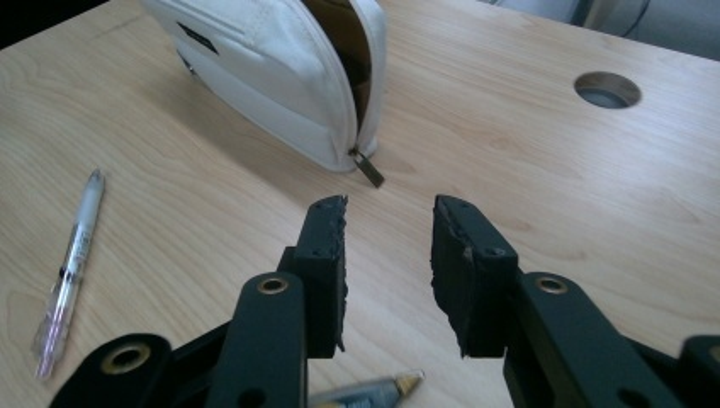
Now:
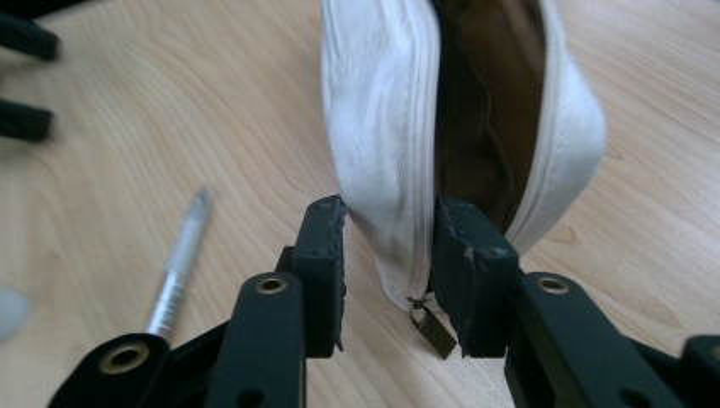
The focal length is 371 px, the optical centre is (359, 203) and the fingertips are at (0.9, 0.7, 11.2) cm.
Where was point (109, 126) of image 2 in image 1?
[6, 151]
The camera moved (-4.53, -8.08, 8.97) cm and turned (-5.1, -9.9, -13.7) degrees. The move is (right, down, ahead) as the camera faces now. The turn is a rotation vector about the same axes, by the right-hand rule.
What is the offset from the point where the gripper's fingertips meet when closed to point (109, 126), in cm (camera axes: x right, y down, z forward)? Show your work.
Match in image 1: (6, 151)
Lens distortion: small
Without the rotation = (6, 151) rotated by (5.1, 9.9, 13.7) degrees = (127, 59)
Disparity in y = 59 - 126 = -67 px
Pixels from centre = 59 - 203 = -144 px
Depth = (focal length × move down - pixels from centre × move ahead) / disparity = (371 × (-8.08) - (-144) × 8.97) / (-67) = (-2997.68 - (-1291.68)) / (-67) = -1706 / (-67) = 25.5 cm
Right of the camera ≈ -17.4 cm
Down from the camera ≈ -5.3 cm
From the fingertips = (right, down, depth) - fingertips = (-17.4, -5.3, 25.5) - (0.9, 0.7, 11.2) = (-18.3, -6.0, 14.3) cm
Between the fingers? no
